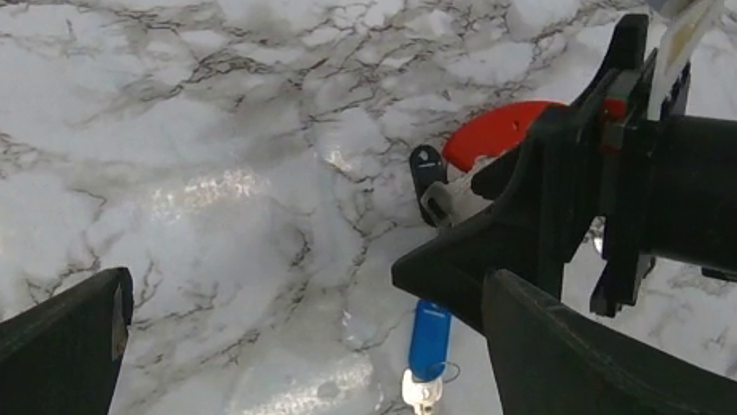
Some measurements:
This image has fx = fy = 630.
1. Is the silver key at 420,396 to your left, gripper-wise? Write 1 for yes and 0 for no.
0
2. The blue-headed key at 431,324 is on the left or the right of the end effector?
Right.
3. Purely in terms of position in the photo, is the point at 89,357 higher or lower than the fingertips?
Lower.
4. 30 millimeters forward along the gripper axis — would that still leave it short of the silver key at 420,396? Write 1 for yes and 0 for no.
1
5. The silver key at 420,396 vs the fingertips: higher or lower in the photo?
Lower.
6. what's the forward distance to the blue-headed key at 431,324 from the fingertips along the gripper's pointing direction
Approximately 9.1 centimeters.
